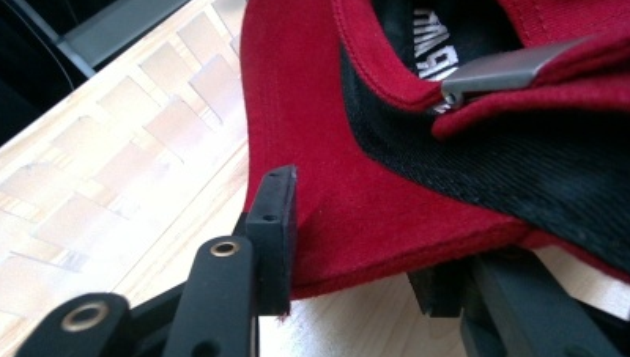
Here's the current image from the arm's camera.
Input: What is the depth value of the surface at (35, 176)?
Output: 217 mm
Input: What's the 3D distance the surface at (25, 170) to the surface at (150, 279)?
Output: 105 mm
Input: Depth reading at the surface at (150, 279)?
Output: 213 mm
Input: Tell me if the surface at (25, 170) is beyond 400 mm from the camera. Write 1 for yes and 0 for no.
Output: 0
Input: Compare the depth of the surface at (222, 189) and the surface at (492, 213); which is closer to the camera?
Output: the surface at (492, 213)
